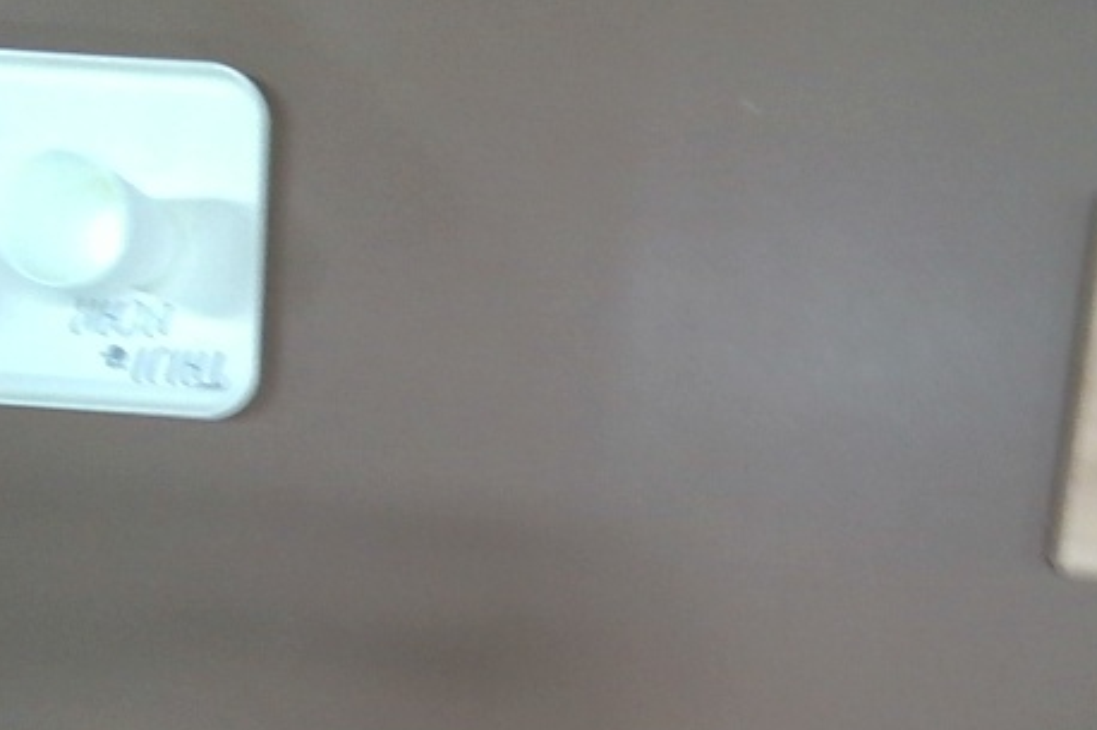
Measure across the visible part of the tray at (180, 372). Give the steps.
Actual size ~ 22.2 cm
Opposite edges: (51, 407), (73, 56)
Apparent size = sqrt((73 - 51)**2 + (407 - 56)**2) = 352 px
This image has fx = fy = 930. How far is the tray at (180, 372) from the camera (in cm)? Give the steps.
Distance from the camera = focal length * actual size / apparent size = 930 * 22.2 / 352 = 58.7 cm
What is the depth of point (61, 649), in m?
0.613
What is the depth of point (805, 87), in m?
0.576
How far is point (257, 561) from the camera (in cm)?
60.6
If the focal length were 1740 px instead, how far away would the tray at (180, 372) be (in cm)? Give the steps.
Distance from the camera = focal length * actual size / apparent size = 1740 * 22.2 / 352 = 109.7 cm
